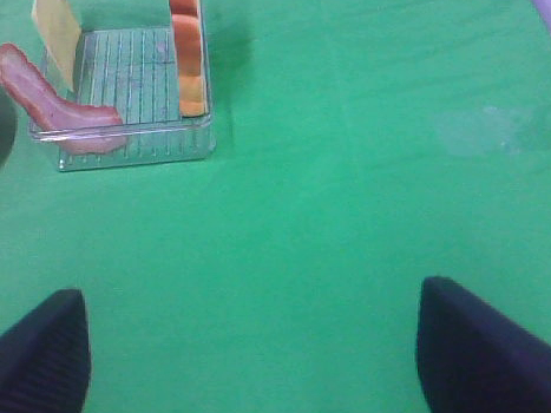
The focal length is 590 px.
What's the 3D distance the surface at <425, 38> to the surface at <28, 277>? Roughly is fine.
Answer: I'd say 40 centimeters.
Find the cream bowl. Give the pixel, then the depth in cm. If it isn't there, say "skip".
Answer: skip
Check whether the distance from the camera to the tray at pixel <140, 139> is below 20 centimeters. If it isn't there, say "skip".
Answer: no
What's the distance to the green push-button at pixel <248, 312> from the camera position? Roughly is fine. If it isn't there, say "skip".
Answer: skip
